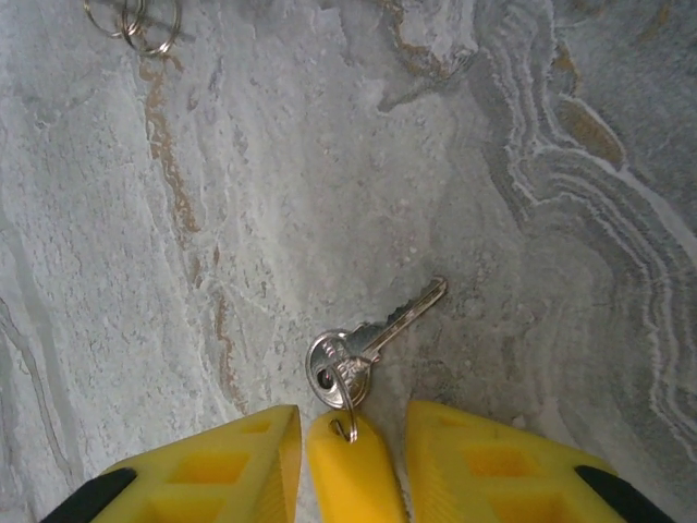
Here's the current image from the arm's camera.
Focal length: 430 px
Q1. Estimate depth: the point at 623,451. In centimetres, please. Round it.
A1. About 8 centimetres.

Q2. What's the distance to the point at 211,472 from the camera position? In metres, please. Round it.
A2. About 0.07 metres.

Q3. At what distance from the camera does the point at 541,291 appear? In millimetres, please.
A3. About 81 millimetres.

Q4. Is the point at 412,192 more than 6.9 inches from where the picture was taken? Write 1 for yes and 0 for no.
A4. 0

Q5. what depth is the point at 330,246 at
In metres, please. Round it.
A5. About 0.10 metres.

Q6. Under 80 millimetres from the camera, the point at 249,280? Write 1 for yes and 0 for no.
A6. 0

